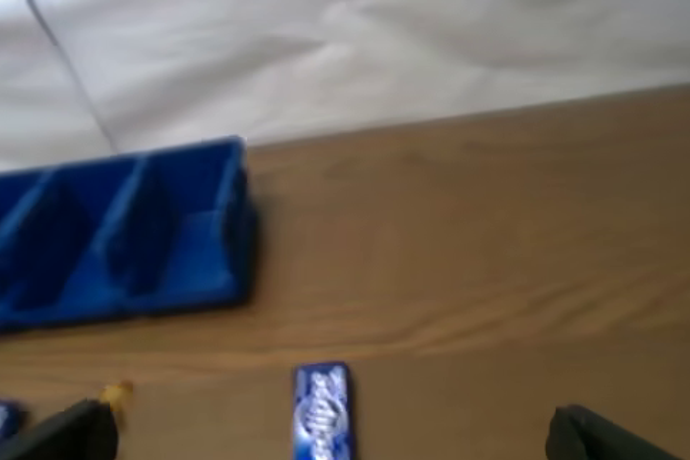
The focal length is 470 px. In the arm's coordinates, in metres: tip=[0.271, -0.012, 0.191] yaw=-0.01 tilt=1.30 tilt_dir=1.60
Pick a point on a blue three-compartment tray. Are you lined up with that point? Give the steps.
Blue three-compartment tray: at (115, 236)
Going straight down, the gripper lands: below the image
Error right in the image ~ -0.204 m
Error up in the image ~ 0.230 m
Image right, in the arm's axes = (cos(yaw), sin(yaw)) = (cos(-0.01), sin(-0.01)) = (1.000, -0.010)
Image up, in the arm's axes = (-sin(yaw), cos(yaw)) = (0.010, 1.000)
Move = error right * image right + error up * image up = -0.204 * (1.000, -0.010) + 0.230 * (0.010, 1.000) = (-0.202, 0.232) m
New position = tip + move = (0.271, -0.012) + (-0.202, 0.232) = (0.069, 0.220) m
Distance to move = sqrt((-0.202)**2 + 0.232**2) = 0.308 m
Lined up (within 0.02 m)? 0.308 >= 0.02, so no
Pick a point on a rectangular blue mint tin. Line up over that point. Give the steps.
Rectangular blue mint tin: at (325, 437)
Going straight down, the gripper lands: below the image
Error right in the image ~ -0.036 m
Error up in the image ~ 0.081 m
Image right, in the arm's axes = (cos(yaw), sin(yaw)) = (cos(-0.01), sin(-0.01)) = (1.000, -0.010)
Image up, in the arm's axes = (-sin(yaw), cos(yaw)) = (0.010, 1.000)
Move = error right * image right + error up * image up = -0.036 * (1.000, -0.010) + 0.081 * (0.010, 1.000) = (-0.035, 0.081) m
New position = tip + move = (0.271, -0.012) + (-0.035, 0.081) = (0.236, 0.069) m
Distance to move = sqrt((-0.035)**2 + 0.081**2) = 0.088 m
Already lined up (within 0.02 m)? 0.088 >= 0.02, so no
